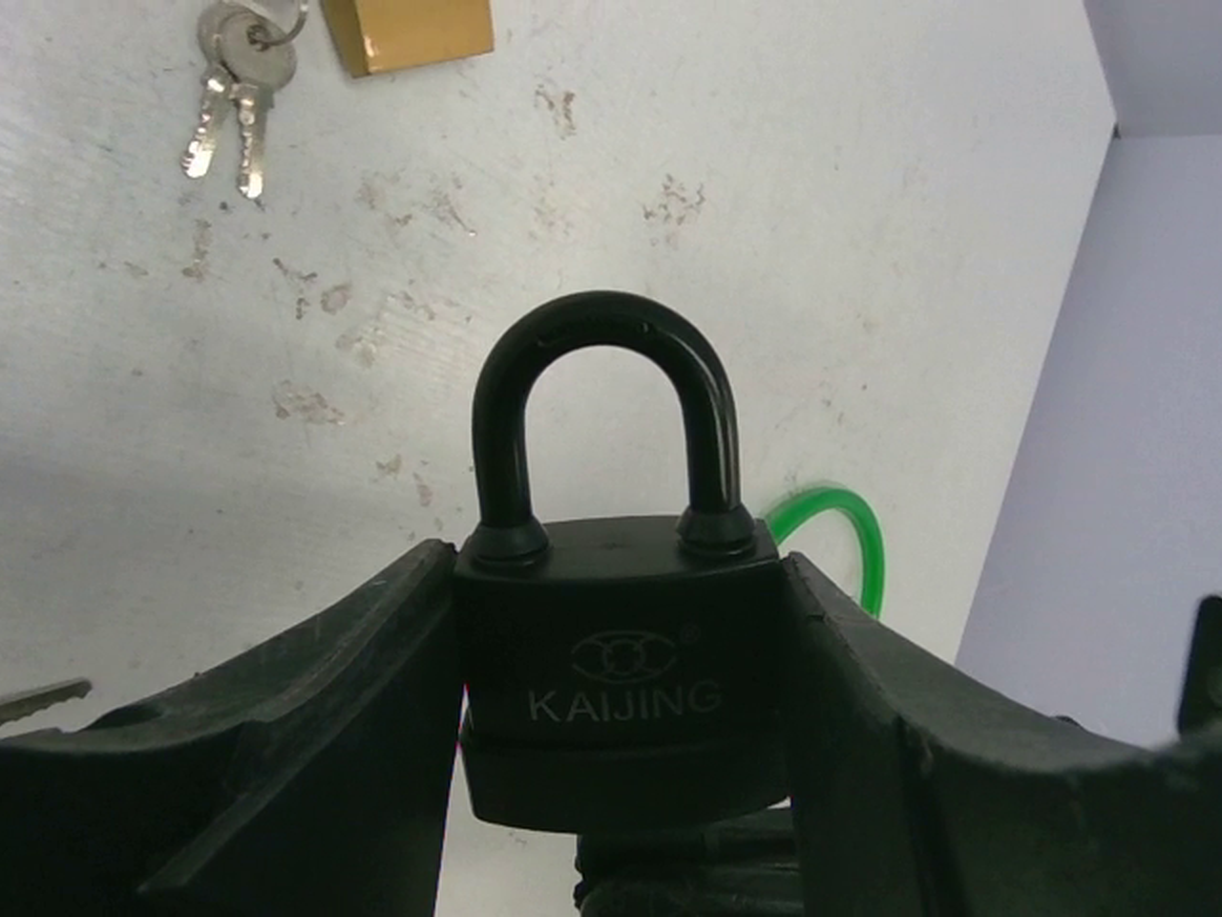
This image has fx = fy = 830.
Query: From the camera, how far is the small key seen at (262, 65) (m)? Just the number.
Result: 0.209
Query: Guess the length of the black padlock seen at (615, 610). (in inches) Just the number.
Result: 3.3
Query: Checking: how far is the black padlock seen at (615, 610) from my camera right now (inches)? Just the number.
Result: 4.8
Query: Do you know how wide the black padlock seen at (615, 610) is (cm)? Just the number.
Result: 4.9
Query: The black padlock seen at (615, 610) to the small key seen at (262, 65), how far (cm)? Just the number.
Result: 17.7
